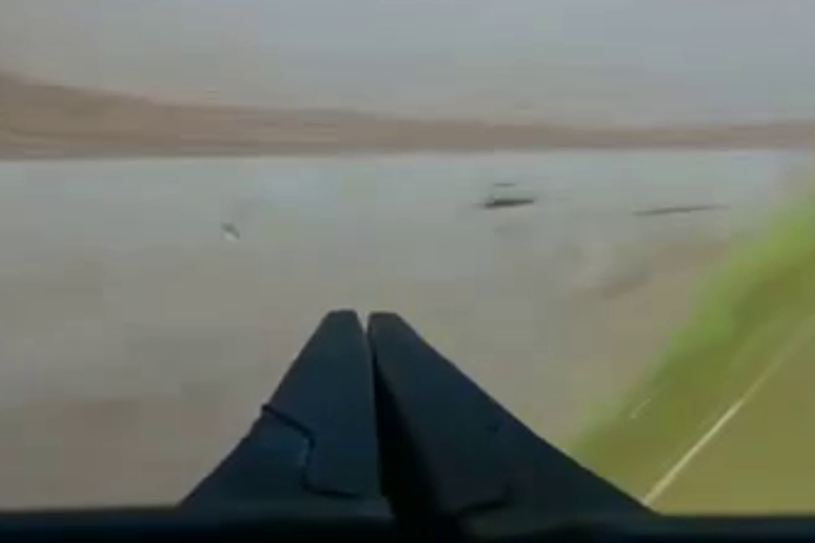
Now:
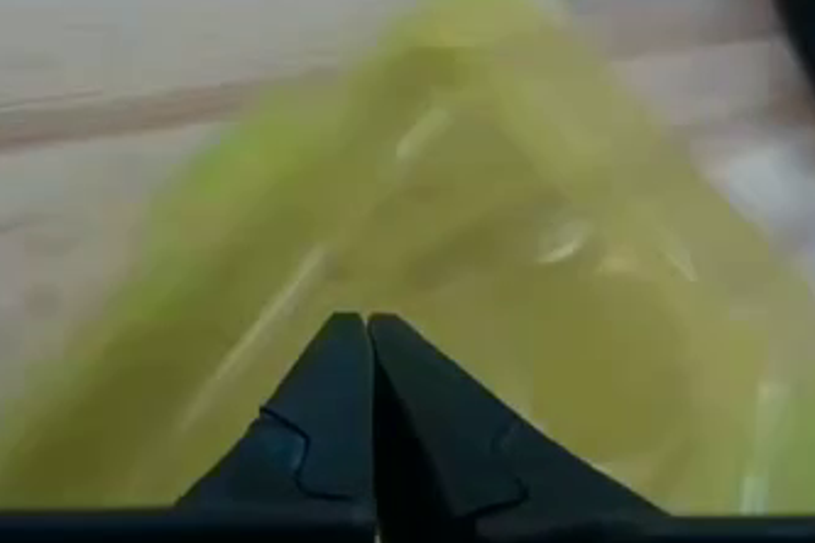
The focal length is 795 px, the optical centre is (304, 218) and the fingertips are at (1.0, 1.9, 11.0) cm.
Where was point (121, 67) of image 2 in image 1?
[620, 105]
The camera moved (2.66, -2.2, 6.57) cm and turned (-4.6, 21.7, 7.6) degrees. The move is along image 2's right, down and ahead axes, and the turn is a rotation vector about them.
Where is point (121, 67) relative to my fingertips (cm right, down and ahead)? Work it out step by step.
In image 1: (620, 105)
Lens distortion: small
Without the rotation = (620, 105) rotated by (4.6, -21.7, -7.6) degrees = (286, 29)
Parallax in x = 286 − 121 = 165 px
Pixels from centre = 286 − 304 = -18 px
Depth = (focal length × move right − pixels from centre × move ahead) / parallax = (795 × 2.66 − (-18) × 6.57) / 165 = (2114.7 − (-118.26)) / 165 = 2232.96 / 165 = 13.5 cm
Right of the camera = (x − centre x) × depth / focal length = (121 − 304) × 13.5 / 795 = -3.1 cm
Down from the camera = (y − centre y) × depth / focal length = (67 − 218) × 13.5 / 795 = -2.6 cm
From the fingertips = (right, down, depth) − fingertips = (-3.1, -2.6, 13.5) − (1.0, 1.9, 11.0) = (-4.1, -4.5, 2.5) cm
Between the fingers? no
